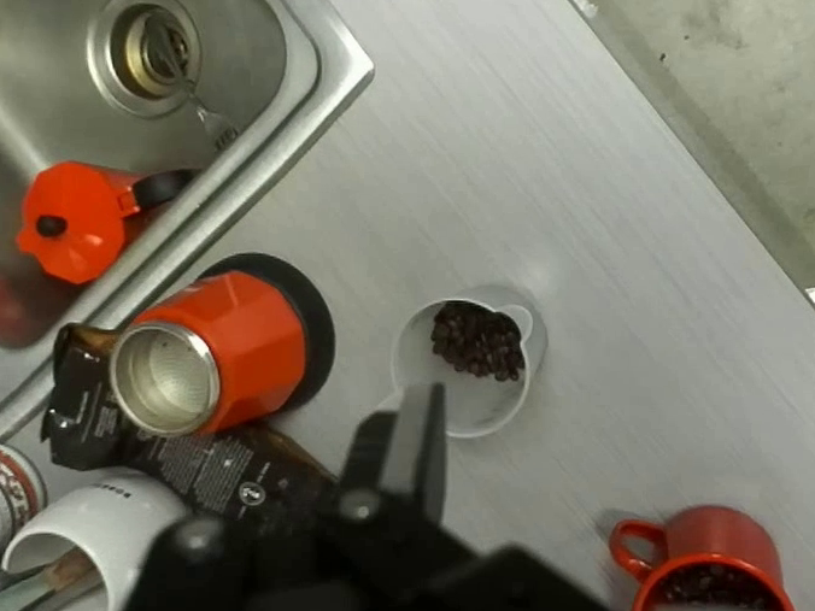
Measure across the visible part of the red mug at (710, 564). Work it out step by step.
True size ≈ 9.5 cm
Endpoints: (625, 570), (779, 560)
Size in pixels = √((779 − 625)² + (570 − 560)²) = 154 px
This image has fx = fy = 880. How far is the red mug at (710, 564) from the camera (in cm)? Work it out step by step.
Depth = focal length × true size ÷ size in pixels = 880 × 9.5 ÷ 154 = 54.3 cm
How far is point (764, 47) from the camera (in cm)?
143.1
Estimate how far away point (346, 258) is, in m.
0.623
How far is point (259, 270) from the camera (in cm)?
62.6
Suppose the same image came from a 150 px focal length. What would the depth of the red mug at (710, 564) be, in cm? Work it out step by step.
Depth = focal length × true size ÷ size in pixels = 150 × 9.5 ÷ 154 = 9.3 cm
